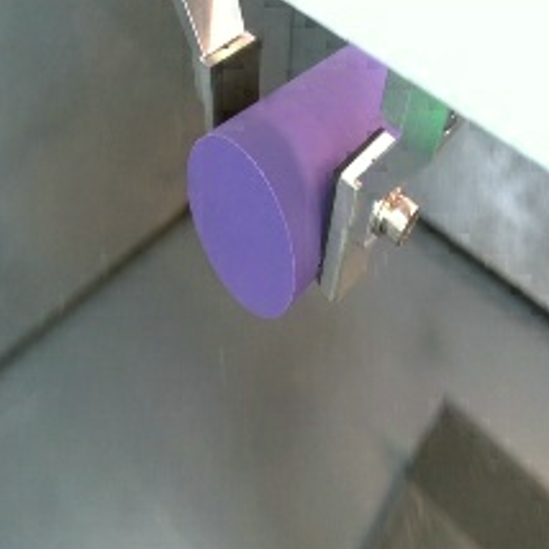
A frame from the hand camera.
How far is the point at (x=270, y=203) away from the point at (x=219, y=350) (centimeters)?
15.1 centimeters.
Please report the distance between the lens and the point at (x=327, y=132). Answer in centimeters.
13.5 centimeters.
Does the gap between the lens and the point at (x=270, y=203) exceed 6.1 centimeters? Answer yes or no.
Yes.
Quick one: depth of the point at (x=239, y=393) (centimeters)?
24.4 centimeters.
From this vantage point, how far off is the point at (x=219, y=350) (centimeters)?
25.7 centimeters.
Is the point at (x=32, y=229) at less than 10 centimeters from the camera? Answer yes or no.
No.
